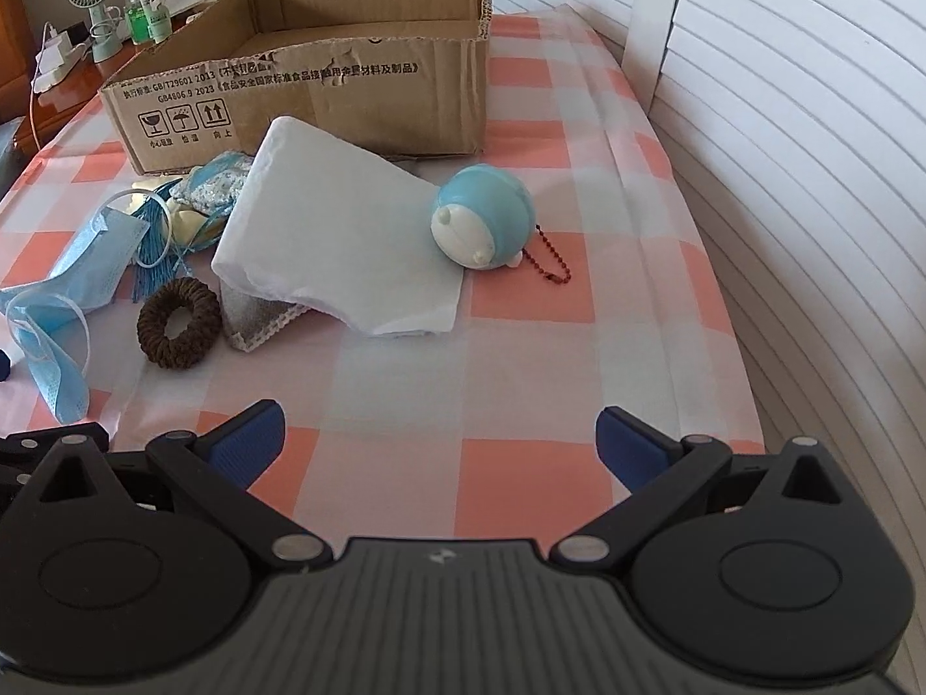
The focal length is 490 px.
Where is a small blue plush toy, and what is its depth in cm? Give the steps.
Position in the image: (482, 223)
Endpoints: (467, 267), (500, 169)
Size in pixels = sqrt((500 - 467)^2 + (267 - 169)^2) = 103 px
Physical size ≈ 4.5 cm
Distance from the camera = focal length * physical size / size in pixels = 490 * 4.5 / 103 = 21.4 cm
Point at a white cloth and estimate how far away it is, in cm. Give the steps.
Position in the image: (326, 229)
Endpoints: (240, 193), (459, 286)
Size in pixels = sqrt((459 - 240)^2 + (286 - 193)^2) = 238 px
Physical size ≈ 10.6 cm
Distance from the camera = focal length * physical size / size in pixels = 490 * 10.6 / 238 = 21.8 cm
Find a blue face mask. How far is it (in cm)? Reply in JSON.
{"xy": [95, 258], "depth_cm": 19.9}
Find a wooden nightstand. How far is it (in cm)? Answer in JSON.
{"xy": [55, 105], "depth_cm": 55.1}
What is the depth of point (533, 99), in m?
0.332
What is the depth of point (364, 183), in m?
0.230
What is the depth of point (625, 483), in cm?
11.9
